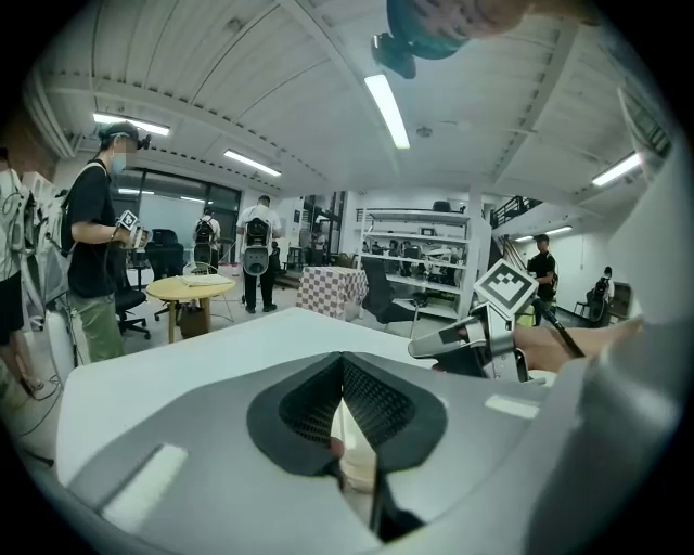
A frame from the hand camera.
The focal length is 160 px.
Which is the far one, the point at (215, 309) or the point at (232, 267)?
Answer: I think the point at (232, 267).
Which is the far one, the point at (207, 349) or the point at (398, 176)?
Answer: I think the point at (398, 176).
Which is the far one, the point at (448, 162) or the point at (358, 163)?
Answer: I think the point at (358, 163).
